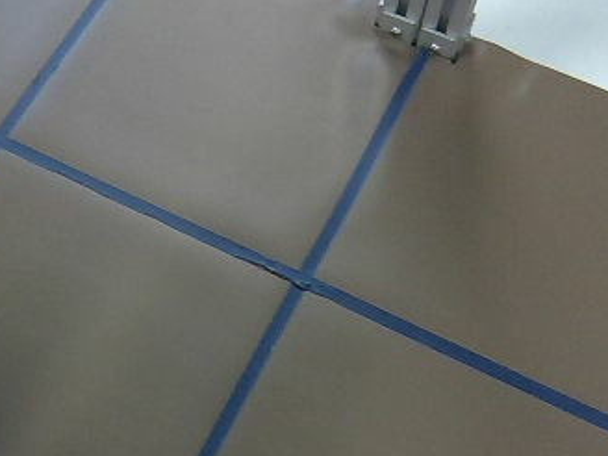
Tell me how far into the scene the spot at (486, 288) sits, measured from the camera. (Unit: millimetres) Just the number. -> 575
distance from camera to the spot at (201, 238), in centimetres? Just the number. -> 58.0
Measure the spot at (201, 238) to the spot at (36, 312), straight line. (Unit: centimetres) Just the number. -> 12.1
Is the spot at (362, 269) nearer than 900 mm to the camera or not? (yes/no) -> Yes
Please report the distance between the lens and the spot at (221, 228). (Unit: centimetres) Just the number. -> 58.4
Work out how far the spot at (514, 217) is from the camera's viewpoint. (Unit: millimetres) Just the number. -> 600
